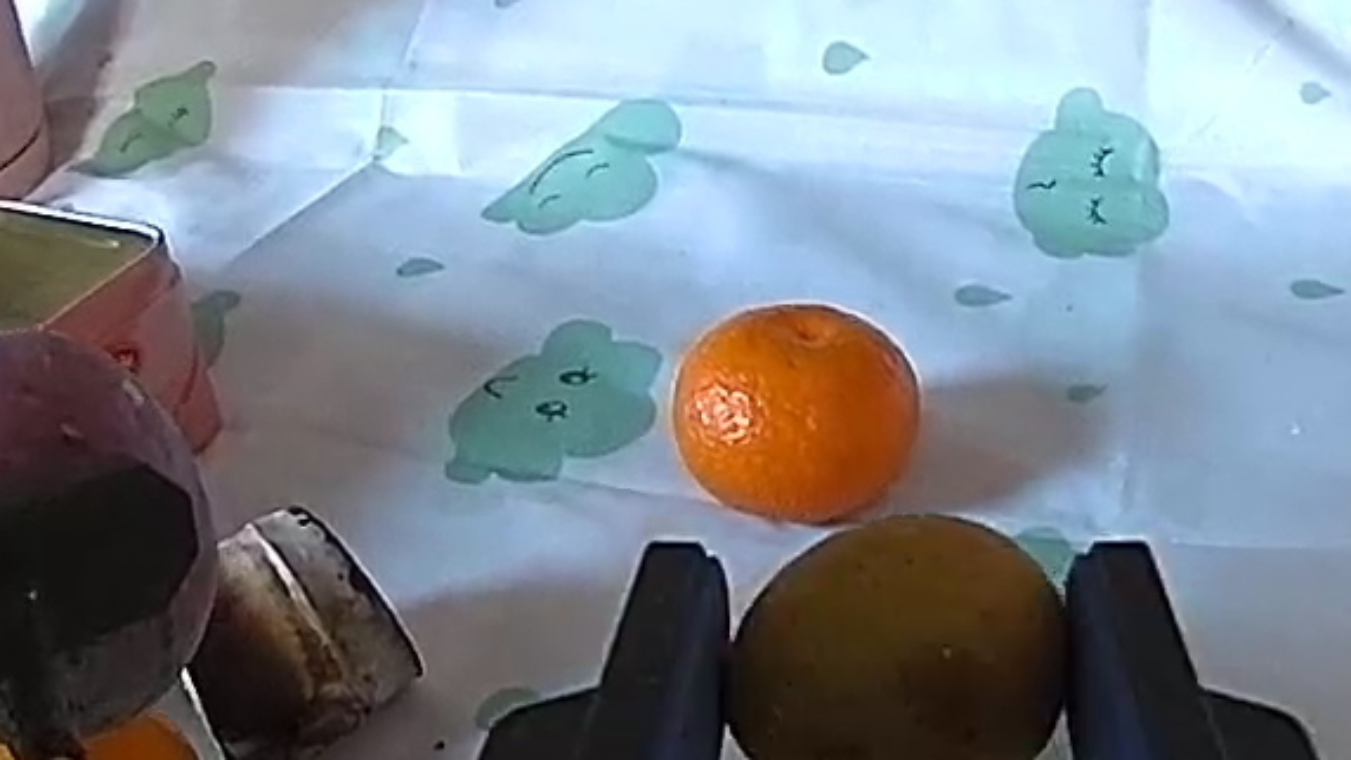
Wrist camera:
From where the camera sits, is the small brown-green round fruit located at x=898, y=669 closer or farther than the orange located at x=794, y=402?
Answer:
closer
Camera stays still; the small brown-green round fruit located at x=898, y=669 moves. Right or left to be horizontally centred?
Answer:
left
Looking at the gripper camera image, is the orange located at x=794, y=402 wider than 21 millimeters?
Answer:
yes
